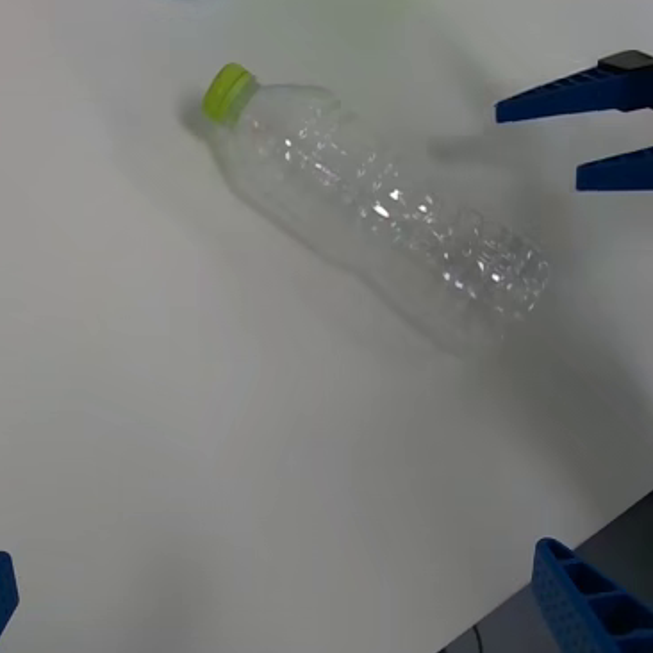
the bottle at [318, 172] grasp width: 0.07 m
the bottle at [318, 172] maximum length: 0.23 m
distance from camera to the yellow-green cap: 0.37 m
